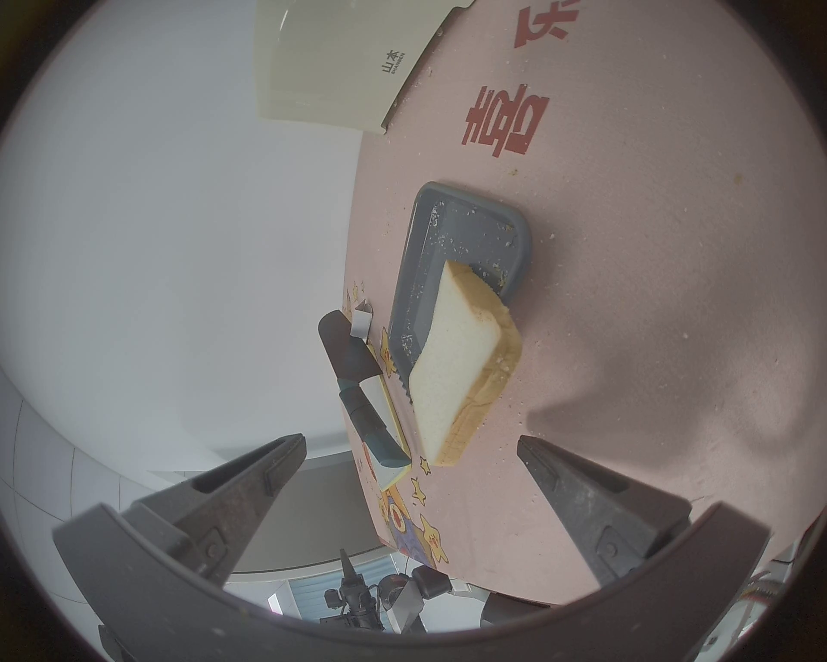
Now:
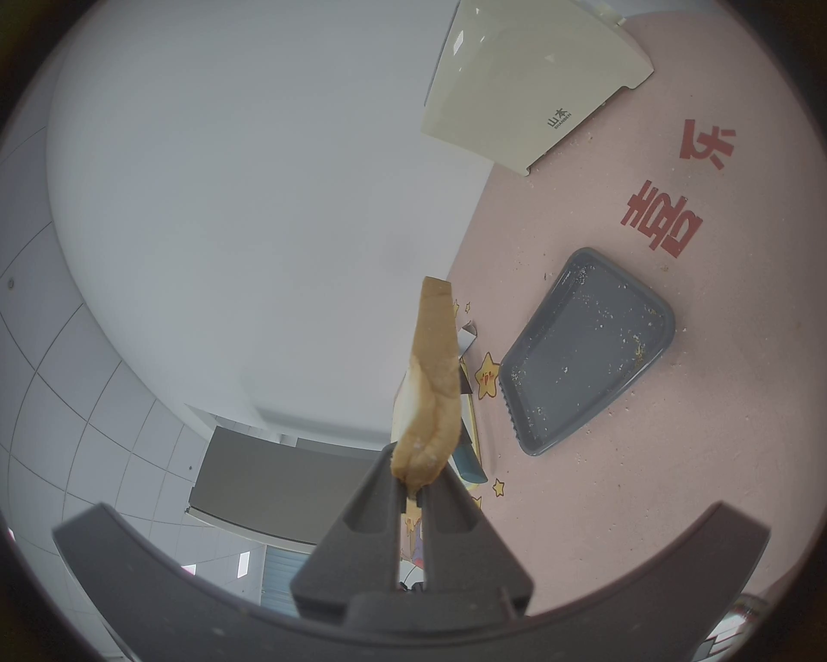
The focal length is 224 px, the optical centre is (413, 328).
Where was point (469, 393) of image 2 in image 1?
[380, 374]
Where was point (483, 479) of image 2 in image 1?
[407, 460]
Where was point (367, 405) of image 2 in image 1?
[316, 411]
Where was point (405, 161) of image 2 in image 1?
[269, 152]
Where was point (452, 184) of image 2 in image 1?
[324, 163]
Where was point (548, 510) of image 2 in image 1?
[469, 483]
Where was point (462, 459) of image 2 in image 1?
[376, 446]
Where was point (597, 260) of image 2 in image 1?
[441, 192]
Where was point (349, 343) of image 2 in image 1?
[272, 355]
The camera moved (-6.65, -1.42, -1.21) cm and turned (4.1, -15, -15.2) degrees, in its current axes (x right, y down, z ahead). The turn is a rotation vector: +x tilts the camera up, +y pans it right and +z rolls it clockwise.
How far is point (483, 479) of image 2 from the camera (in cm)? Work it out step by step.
Match in image 1: (407, 460)
Lens distortion: too large to triangulate
Depth by eye: about 20.3 cm
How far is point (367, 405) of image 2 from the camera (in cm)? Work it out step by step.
Match in image 1: (316, 411)
Lens distortion: too large to triangulate
Depth by eye: about 104.0 cm
